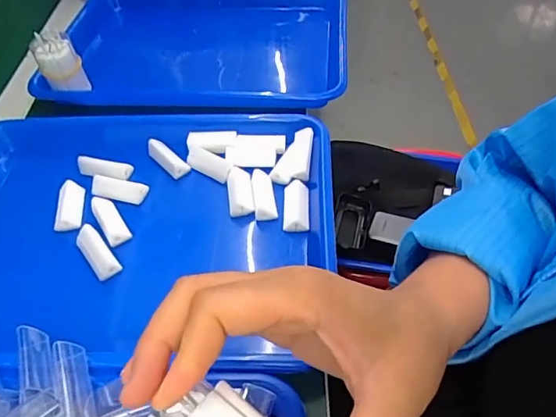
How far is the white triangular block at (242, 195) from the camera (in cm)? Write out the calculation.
Opposite edges: (237, 167), (242, 216)
Physical span ~ 4.2 cm
Span in the image = sqrt((242 - 237)**2 + (216 - 167)**2) = 49 px
Focal length ~ 480 px
Depth = focal length * physical span / span in the image = 480 * 4.2 / 49 = 41.1 cm
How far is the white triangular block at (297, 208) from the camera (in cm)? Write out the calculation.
Opposite edges: (296, 179), (296, 232)
Physical span ~ 4.4 cm
Span in the image = 232 - 179 = 53 px
Depth = focal length * physical span / span in the image = 480 * 4.4 / 53 = 39.8 cm
